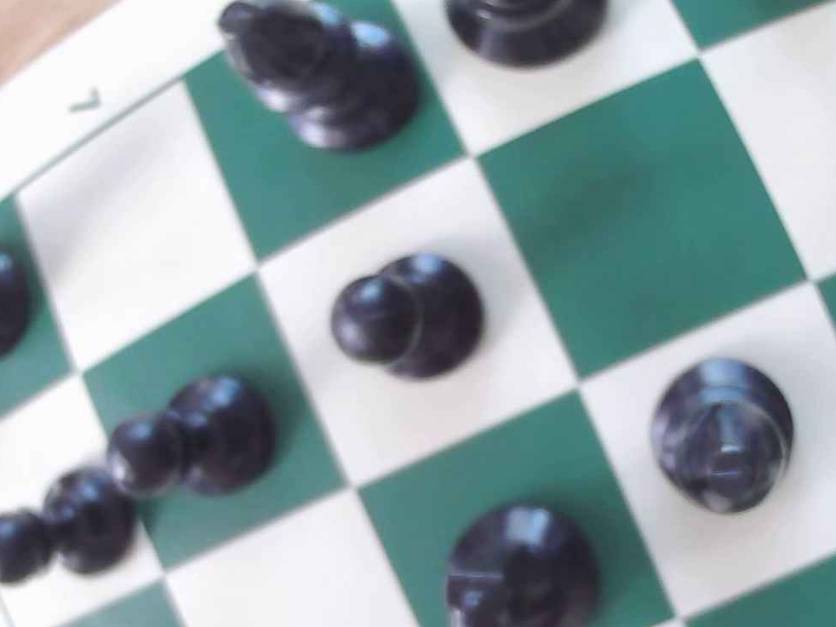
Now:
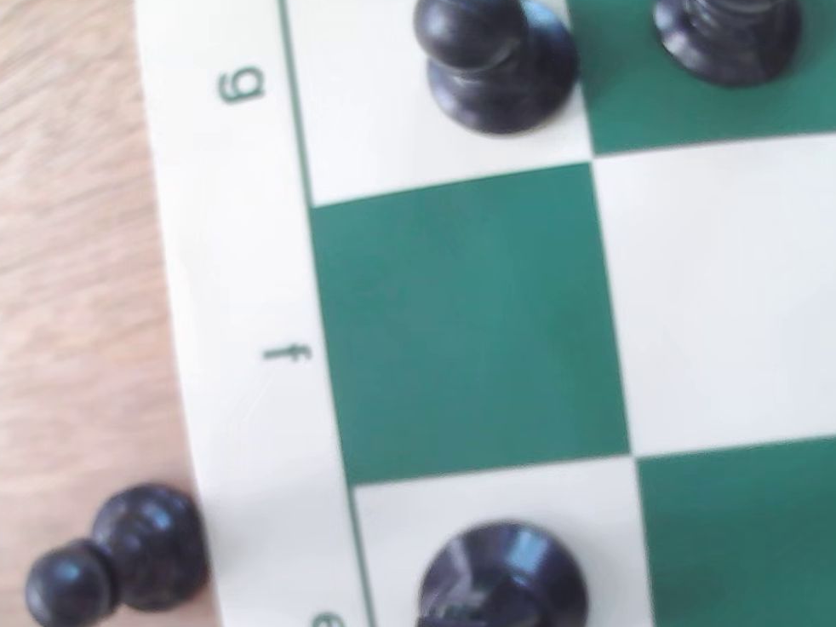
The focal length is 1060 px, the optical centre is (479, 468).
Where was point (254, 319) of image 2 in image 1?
out of view
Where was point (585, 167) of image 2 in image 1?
[162, 584]
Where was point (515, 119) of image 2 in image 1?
[105, 565]
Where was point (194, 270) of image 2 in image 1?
out of view
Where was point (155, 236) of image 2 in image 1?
out of view
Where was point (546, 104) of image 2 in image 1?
[119, 550]
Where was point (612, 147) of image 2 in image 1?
[174, 565]
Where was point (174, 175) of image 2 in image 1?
out of view
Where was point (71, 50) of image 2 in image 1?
out of view
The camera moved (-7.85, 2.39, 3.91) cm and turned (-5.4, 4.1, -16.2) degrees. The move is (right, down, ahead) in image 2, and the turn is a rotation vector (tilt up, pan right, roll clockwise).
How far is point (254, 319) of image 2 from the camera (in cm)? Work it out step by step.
In image 1: out of view, so can't triangulate
Depth ~ 13.5 cm
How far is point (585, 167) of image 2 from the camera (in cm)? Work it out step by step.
In image 1: (162, 584)
Lens distortion: too large to triangulate
Depth ~ 12.5 cm
